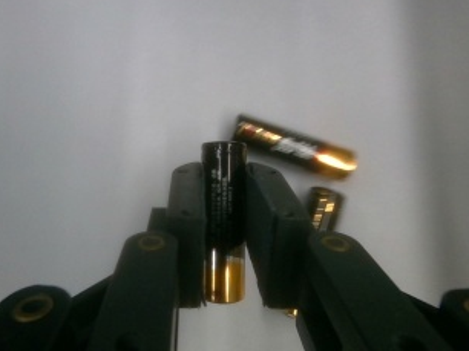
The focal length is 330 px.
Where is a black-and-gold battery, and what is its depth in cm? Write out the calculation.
Location: (223, 213)
Edge pixels: (224, 141), (224, 302)
Apparent size = 302 - 141 = 161 px
Actual size ~ 4.4 cm
Depth = focal length * actual size / apparent size = 330 * 4.4 / 161 = 9.0 cm
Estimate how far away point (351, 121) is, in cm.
14.5
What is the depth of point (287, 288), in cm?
7.4
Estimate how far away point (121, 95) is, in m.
0.139
